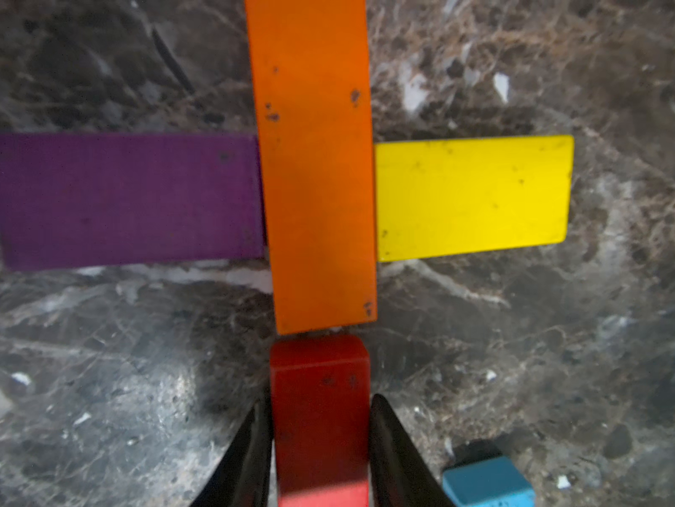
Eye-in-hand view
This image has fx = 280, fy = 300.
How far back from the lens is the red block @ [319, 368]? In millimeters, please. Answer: ~83 mm
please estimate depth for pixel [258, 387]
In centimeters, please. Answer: ~9.4 cm
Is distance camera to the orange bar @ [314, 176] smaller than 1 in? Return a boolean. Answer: false
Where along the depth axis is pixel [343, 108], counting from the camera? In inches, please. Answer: ~2.8 in
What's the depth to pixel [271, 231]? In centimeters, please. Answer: ~7.1 cm
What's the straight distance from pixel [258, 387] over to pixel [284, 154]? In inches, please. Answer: ~2.8 in
